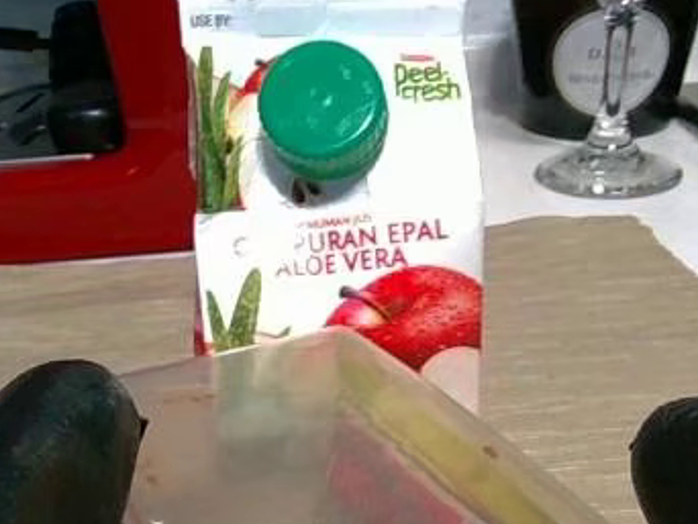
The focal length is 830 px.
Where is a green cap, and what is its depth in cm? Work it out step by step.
Position in the image: (323, 117)
Edge pixels: (323, 41), (323, 180)
Size in pixels = 180 - 41 = 139 px
True size ≈ 3.0 cm
Distance from the camera = focal length × true size / size in pixels = 830 × 3.0 / 139 = 17.9 cm
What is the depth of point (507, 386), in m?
0.237
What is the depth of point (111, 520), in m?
0.091
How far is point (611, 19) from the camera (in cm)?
37.0
